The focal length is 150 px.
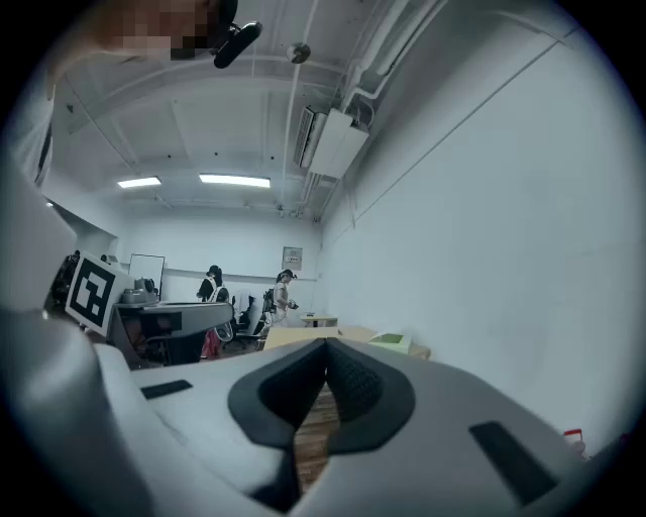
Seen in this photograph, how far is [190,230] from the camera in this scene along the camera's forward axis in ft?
10.242

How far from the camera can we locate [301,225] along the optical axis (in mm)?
4008

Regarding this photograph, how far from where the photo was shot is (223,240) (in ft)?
11.014

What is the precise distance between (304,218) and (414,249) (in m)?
3.372

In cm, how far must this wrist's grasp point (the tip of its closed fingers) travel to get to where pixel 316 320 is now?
277.0

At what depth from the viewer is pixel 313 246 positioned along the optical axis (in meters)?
4.009

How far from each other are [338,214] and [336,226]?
246 millimetres

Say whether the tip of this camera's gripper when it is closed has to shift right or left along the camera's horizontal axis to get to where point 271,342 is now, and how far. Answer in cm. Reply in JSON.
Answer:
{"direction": "left", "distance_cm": 41.1}

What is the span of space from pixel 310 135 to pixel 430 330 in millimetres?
2406

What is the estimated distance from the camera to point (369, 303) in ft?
5.512

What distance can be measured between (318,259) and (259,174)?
95.78 inches

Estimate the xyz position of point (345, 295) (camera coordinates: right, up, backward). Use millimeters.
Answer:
(330, -541, -2330)

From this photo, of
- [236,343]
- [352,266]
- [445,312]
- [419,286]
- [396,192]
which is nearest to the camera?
[445,312]

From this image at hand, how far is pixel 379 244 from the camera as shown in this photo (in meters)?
1.621

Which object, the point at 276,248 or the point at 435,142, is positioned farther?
the point at 276,248

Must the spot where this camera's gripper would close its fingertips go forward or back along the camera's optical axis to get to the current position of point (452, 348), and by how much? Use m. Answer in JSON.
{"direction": "forward", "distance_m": 0.578}

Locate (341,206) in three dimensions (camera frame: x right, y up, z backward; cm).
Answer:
(32.6, 103.3, -280.3)

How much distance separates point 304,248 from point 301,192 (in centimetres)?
141.0

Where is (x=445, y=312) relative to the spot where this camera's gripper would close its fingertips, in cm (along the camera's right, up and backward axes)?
(77.8, -27.7, -69.0)

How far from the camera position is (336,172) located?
2.179 meters

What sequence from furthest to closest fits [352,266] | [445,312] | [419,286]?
[352,266] → [419,286] → [445,312]

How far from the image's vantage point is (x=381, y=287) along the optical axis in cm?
151.6

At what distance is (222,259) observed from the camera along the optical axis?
3.296 m

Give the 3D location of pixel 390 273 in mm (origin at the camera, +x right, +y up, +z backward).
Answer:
(632, -120, -1403)

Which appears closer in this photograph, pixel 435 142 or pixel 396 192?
pixel 435 142

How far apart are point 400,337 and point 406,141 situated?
180.3 cm

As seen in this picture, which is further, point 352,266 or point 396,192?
point 352,266
